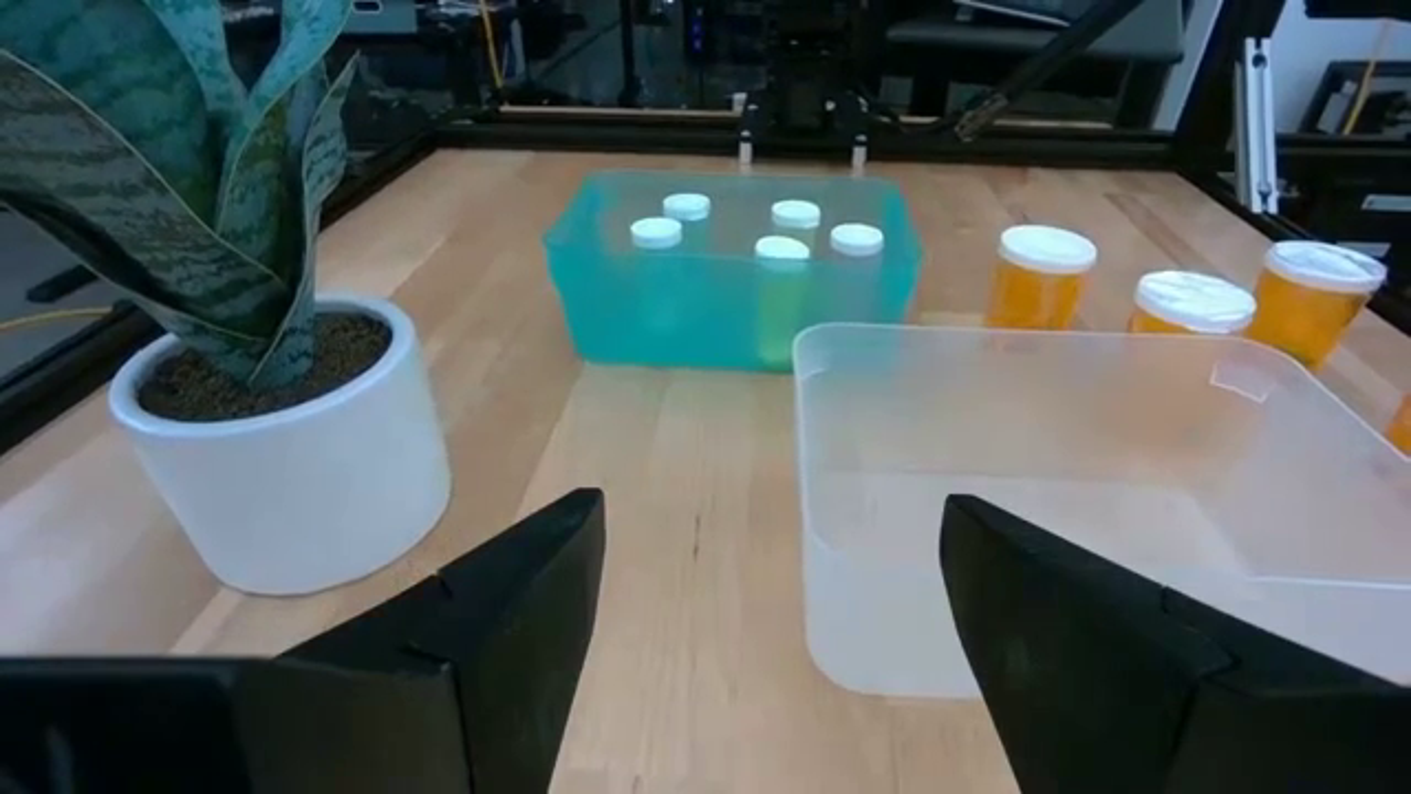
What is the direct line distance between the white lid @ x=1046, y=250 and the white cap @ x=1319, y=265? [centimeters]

~12.7cm

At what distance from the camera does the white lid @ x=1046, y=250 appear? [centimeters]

35.6cm from the camera.

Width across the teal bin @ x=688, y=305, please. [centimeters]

I'd put it at 18.2cm.

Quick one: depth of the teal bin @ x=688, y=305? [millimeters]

Approximately 366mm.

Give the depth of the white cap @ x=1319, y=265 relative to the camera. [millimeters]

340mm, roughly.

